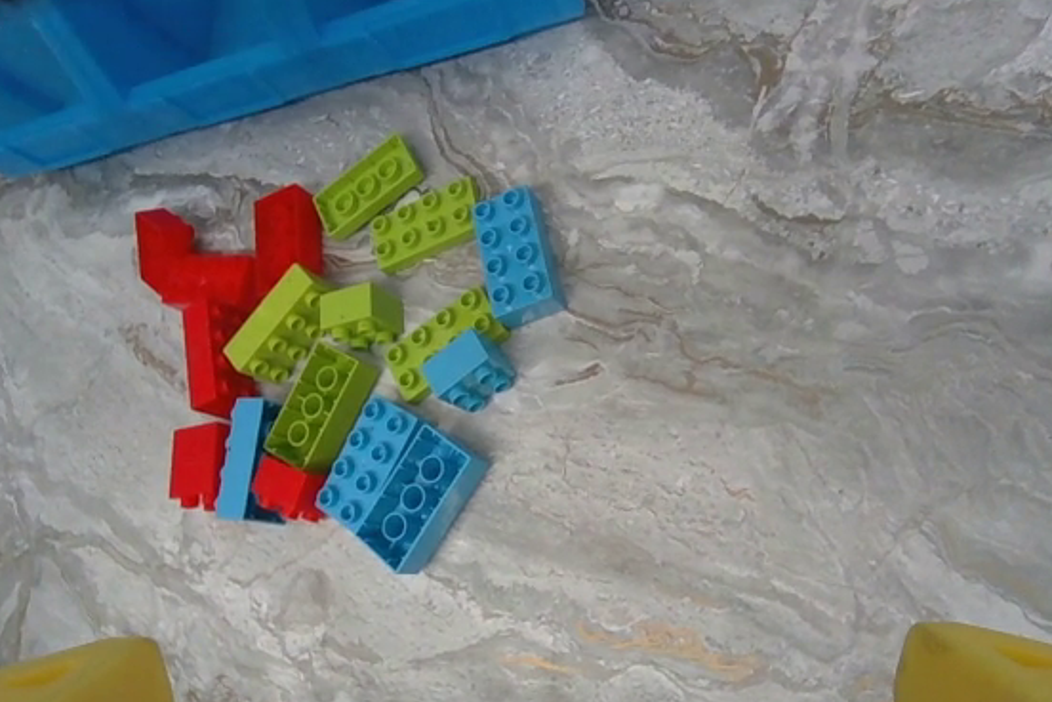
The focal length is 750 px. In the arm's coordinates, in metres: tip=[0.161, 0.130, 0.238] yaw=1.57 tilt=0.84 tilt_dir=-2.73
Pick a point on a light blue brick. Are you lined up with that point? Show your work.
Light blue brick: at (515, 248)
Spot straight below the gripper: (773, 631)
Offset right in the image ≈ -0.096 m
Offset up in the image ≈ 0.177 m
Image right, in the arm's axes = (cos(yaw), sin(yaw)) = (cos(1.57), sin(1.57)) = (0.001, 1.000)
Image up, in the arm's axes = (-sin(yaw), cos(yaw)) = (-1.000, 0.001)
Move = offset right × image right + offset up × image up = -0.096 × (0.001, 1.000) + 0.177 × (-1.000, 0.001) = (-0.177, -0.096) m
Goal = tip + move = (0.161, 0.130) + (-0.177, -0.096) = (-0.016, 0.034) m
Distance to move = √((-0.177)² + (-0.096)²) = 0.201 m
Lined up (within 0.02 m)? 0.201 ≥ 0.02, so no
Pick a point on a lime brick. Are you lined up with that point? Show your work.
Lime brick: at (389, 172)
Spot straight below the gripper: (773, 631)
Offset right in the image ≈ -0.178 m
Offset up in the image ≈ 0.250 m
Image right, in the arm's axes = (cos(yaw), sin(yaw)) = (cos(1.57), sin(1.57)) = (0.001, 1.000)
Image up, in the arm's axes = (-sin(yaw), cos(yaw)) = (-1.000, 0.001)
Move = offset right × image right + offset up × image up = -0.178 × (0.001, 1.000) + 0.250 × (-1.000, 0.001) = (-0.250, -0.178) m
Goal = tip + move = (0.161, 0.130) + (-0.250, -0.178) = (-0.089, -0.048) m
Distance to move = √((-0.250)² + (-0.178)²) = 0.307 m
Lined up (within 0.02 m)? 0.307 ≥ 0.02, so no
